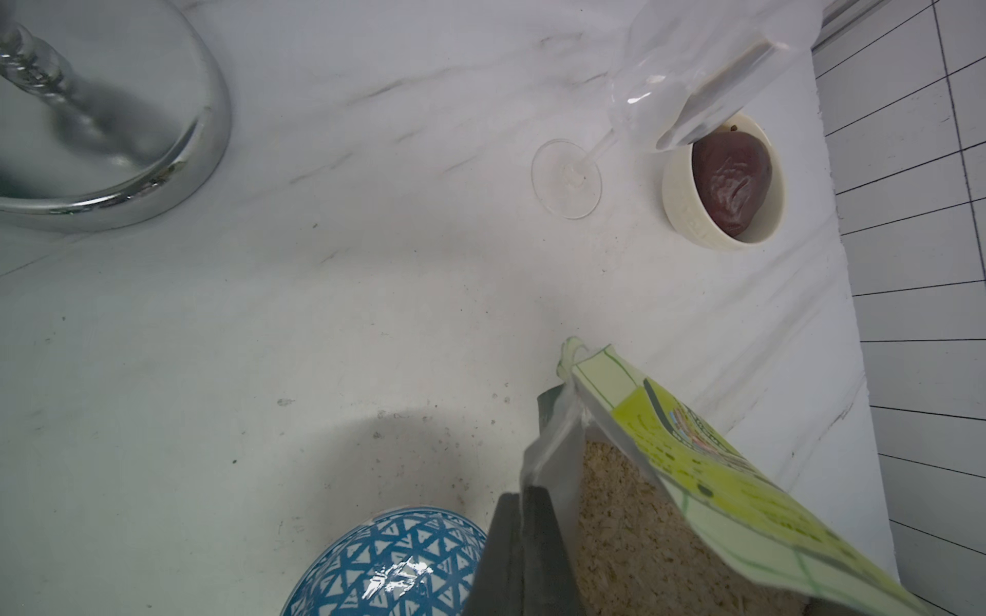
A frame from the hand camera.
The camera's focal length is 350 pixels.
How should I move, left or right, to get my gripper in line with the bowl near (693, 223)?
Right
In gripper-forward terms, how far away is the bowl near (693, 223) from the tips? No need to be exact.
219 mm
